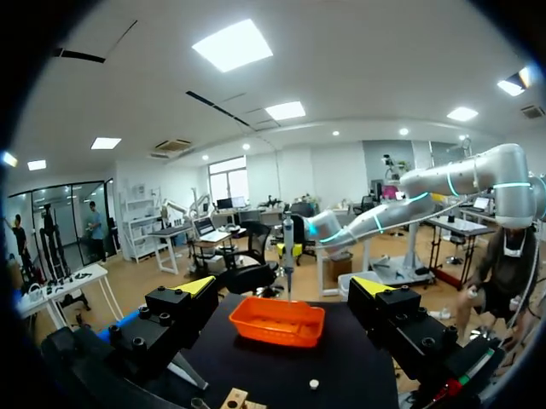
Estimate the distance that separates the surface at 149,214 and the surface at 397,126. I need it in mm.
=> 6599 millimeters
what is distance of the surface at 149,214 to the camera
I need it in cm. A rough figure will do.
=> 390 centimeters
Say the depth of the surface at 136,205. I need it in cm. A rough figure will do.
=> 353 centimeters
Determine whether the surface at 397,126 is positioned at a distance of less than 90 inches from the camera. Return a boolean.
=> False
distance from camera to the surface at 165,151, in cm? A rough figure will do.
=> 365 centimeters
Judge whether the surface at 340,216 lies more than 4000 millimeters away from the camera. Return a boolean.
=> False
